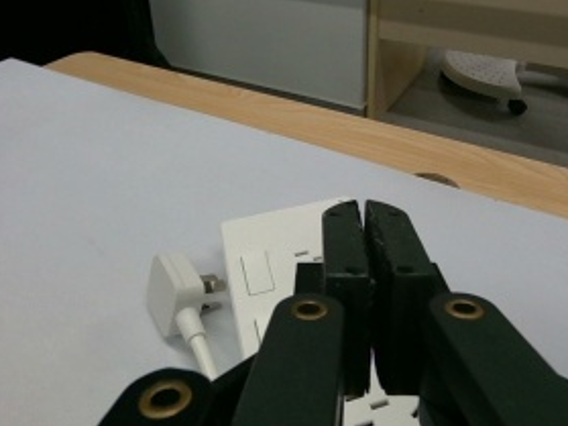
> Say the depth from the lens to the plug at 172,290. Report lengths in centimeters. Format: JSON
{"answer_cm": 22.5}
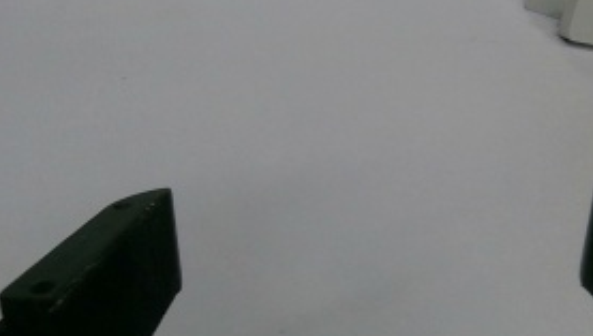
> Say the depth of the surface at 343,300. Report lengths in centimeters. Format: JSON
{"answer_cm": 17.2}
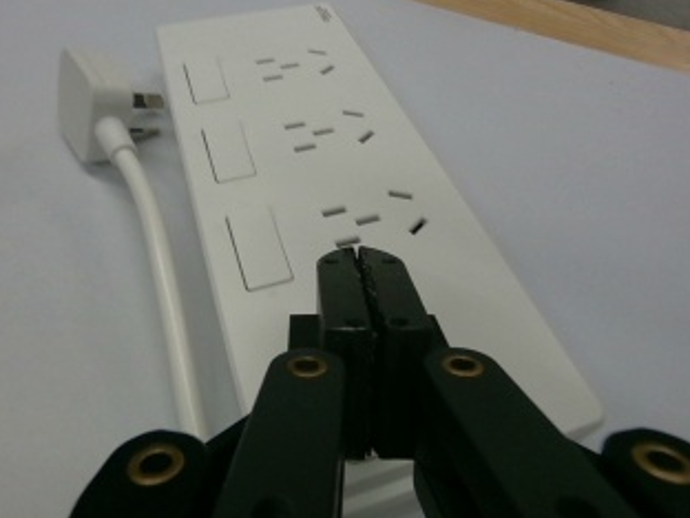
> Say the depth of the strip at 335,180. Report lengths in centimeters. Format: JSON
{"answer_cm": 16.0}
